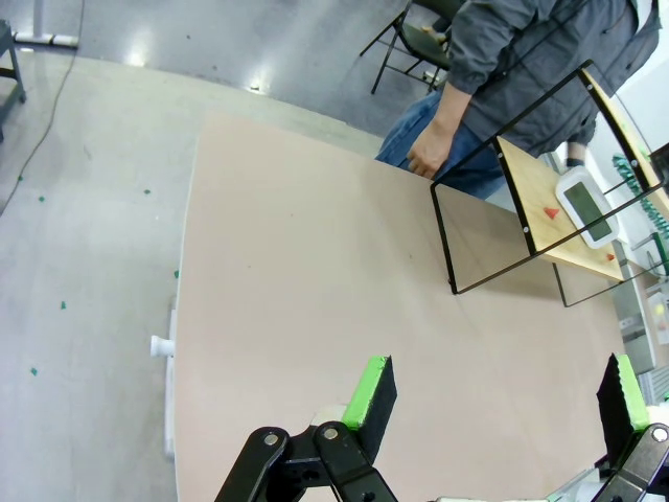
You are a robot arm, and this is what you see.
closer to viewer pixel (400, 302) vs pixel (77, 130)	Pixel (400, 302).
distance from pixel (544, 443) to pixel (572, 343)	0.306 m.
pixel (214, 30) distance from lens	1.660 m.
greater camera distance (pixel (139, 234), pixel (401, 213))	Pixel (139, 234).
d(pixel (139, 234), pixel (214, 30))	1.290 m.
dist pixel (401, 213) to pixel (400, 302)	0.178 m.
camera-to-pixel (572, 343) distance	0.825 m.
